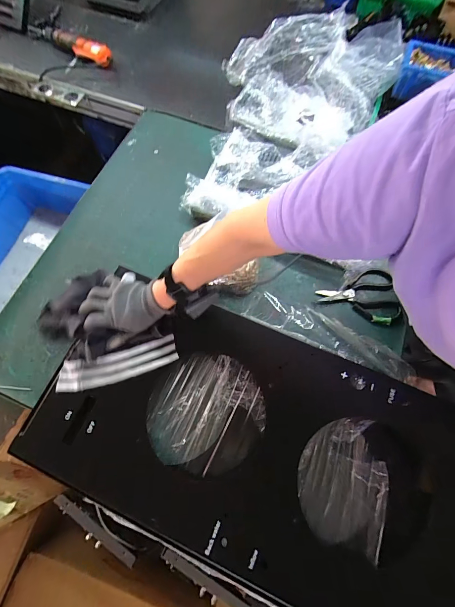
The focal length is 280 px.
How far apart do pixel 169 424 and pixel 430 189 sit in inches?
19.10

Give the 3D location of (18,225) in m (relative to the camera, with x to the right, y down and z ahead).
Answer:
(-0.807, -0.300, 1.076)

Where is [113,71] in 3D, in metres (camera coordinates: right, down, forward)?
(-0.358, -0.728, 0.860)

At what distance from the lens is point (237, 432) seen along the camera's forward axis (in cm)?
48.2

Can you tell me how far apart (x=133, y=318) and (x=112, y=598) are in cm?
81.9

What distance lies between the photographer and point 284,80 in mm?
708

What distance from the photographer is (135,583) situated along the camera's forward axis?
2.644 ft

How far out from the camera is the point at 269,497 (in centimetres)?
45.4

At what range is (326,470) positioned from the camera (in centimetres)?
46.9

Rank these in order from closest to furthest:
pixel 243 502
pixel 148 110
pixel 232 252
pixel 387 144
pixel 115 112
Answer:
pixel 387 144 < pixel 232 252 < pixel 243 502 < pixel 148 110 < pixel 115 112

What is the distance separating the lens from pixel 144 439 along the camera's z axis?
19.14 inches

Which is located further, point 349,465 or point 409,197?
point 349,465

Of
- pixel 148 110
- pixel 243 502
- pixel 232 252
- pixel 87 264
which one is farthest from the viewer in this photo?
pixel 148 110

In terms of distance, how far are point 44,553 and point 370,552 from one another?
896mm

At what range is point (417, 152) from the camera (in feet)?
0.588

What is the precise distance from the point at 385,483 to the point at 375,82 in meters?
0.871

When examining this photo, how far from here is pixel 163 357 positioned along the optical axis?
0.499 meters

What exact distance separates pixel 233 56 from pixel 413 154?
2.889 ft

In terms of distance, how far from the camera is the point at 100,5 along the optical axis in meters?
0.936

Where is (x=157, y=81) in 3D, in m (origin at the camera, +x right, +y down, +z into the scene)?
(-0.217, -0.690, 0.852)

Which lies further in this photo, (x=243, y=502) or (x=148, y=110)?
(x=148, y=110)

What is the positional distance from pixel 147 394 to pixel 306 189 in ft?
1.389

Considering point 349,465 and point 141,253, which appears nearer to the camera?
point 349,465
